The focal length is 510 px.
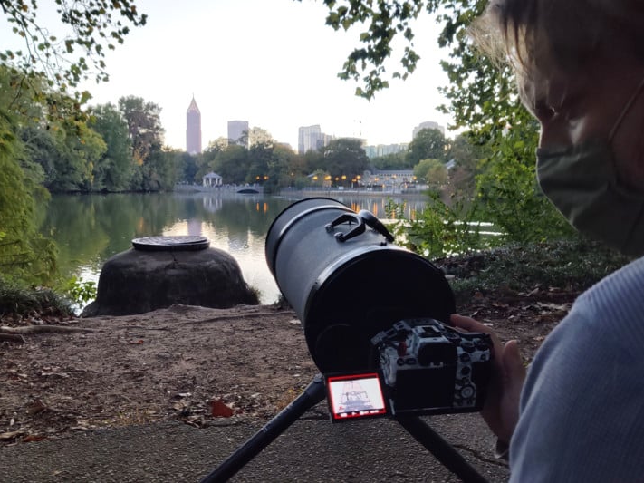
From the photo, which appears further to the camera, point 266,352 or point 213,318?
point 213,318

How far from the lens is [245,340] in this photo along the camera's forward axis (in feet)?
16.2

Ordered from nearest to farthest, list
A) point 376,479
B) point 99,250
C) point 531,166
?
point 376,479
point 531,166
point 99,250

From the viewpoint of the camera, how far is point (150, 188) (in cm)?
7258

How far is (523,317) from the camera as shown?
5.16m

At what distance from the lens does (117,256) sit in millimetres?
8373

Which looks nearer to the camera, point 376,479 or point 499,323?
point 376,479

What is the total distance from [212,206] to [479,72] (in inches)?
1798

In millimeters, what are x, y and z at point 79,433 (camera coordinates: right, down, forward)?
(-1341, 1060, 2819)

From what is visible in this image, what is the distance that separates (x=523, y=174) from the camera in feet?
24.3

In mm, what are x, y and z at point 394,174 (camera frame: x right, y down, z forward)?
(8493, -7867, 60274)

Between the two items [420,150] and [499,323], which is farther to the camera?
[420,150]

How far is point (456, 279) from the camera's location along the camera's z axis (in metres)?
6.24

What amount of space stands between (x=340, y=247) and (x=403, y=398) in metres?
0.63

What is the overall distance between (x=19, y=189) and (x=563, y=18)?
8.74 m

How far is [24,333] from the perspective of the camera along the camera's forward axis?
191 inches

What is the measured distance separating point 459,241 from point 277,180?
37.0 metres

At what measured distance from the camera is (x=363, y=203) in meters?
28.3

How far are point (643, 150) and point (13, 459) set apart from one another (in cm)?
298

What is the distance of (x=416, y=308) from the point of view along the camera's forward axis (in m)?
1.73

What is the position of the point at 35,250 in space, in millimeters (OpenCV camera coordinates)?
(-4789, 151, 8531)

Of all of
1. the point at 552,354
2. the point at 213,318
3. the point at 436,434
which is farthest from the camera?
the point at 213,318

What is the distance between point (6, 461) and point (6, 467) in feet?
0.20
